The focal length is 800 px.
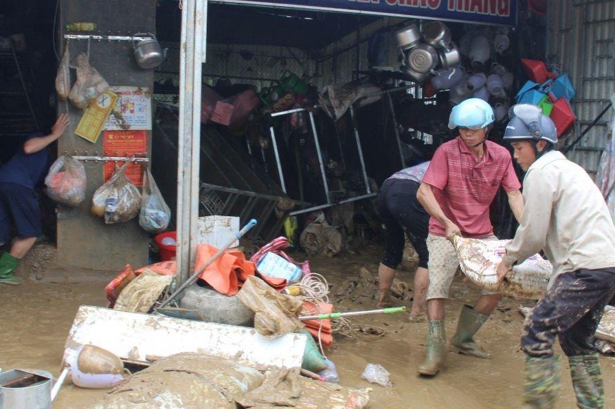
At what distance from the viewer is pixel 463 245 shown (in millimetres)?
4931

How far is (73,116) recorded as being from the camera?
697 cm

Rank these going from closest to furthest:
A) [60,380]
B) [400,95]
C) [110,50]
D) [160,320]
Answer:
[60,380] < [160,320] < [110,50] < [400,95]

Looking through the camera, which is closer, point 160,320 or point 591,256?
point 591,256

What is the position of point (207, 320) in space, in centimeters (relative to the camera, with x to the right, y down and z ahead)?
(-66, 75, 520)

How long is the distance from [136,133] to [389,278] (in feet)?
8.55

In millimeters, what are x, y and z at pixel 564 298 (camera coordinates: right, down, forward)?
(1368, 502, 4301)

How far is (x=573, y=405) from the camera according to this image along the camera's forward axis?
5.01 m

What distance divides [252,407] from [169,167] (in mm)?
5228

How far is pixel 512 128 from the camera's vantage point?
4.45 m

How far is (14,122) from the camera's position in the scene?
31.2 ft

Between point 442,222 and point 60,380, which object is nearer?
point 60,380

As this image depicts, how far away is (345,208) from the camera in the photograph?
9.77m

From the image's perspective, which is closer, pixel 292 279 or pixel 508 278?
pixel 508 278

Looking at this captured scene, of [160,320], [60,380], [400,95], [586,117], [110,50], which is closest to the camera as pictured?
[60,380]

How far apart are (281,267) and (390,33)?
4.84m

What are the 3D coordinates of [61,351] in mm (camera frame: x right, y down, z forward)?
(-1650, 987, 5307)

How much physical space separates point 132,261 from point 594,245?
434 centimetres

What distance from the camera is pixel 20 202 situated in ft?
22.1

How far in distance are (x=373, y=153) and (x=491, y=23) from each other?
95.5 inches

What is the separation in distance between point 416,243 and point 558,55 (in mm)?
3740

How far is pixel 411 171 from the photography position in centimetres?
646

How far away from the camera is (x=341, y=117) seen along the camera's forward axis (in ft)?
32.4
